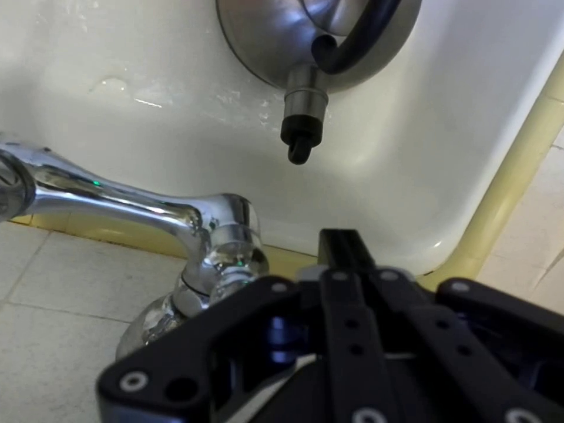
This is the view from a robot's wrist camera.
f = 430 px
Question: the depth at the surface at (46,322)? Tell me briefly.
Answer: 23.6 cm or so.

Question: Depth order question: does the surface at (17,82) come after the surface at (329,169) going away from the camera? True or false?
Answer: False.

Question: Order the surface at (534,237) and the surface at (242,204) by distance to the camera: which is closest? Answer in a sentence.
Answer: The surface at (242,204) is in front.

